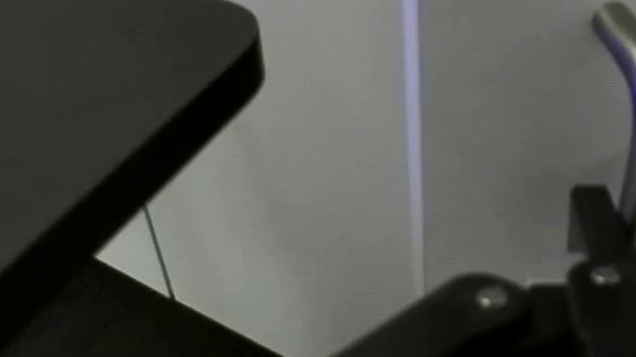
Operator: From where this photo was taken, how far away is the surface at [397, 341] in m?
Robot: ~0.110 m
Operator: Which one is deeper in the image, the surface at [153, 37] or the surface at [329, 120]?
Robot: the surface at [329, 120]
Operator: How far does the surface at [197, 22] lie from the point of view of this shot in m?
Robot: ~0.223 m
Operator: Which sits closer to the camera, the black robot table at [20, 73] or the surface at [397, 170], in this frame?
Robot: the black robot table at [20, 73]
